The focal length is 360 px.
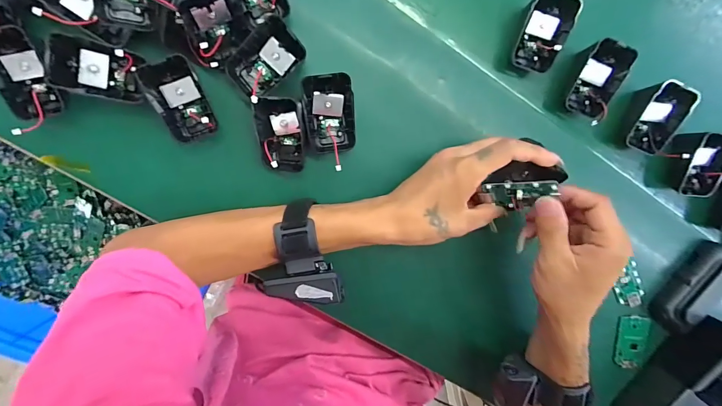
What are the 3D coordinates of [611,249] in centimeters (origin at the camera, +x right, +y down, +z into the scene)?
(19.8, 3.7, 28.1)

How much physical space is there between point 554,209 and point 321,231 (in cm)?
19.2

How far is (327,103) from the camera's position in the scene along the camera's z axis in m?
0.324

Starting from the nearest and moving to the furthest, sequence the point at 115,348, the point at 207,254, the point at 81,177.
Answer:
1. the point at 115,348
2. the point at 207,254
3. the point at 81,177

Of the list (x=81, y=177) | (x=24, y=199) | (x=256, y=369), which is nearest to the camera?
(x=81, y=177)

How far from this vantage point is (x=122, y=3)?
29.0cm

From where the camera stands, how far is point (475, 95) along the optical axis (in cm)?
36.8

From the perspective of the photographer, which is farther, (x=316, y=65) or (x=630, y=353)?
(x=630, y=353)

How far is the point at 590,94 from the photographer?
359 millimetres

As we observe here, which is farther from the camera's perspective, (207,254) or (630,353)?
(630,353)

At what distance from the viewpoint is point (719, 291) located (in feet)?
1.442

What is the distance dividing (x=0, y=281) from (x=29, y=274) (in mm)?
56

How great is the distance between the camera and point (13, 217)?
653 millimetres

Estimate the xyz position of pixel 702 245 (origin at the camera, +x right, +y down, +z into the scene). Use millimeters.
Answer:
(398, 50, 415)

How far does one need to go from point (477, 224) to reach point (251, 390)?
0.857 feet

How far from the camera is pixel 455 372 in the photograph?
0.400 metres

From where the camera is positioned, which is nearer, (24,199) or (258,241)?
(258,241)

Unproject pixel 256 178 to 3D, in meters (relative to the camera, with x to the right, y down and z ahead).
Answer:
(-0.105, -0.024, 0.356)

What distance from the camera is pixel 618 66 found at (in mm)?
351

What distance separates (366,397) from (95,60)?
43.8 cm

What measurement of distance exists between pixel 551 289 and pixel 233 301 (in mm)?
394

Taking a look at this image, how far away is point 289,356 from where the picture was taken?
425 millimetres

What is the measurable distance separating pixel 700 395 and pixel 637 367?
0.056 m
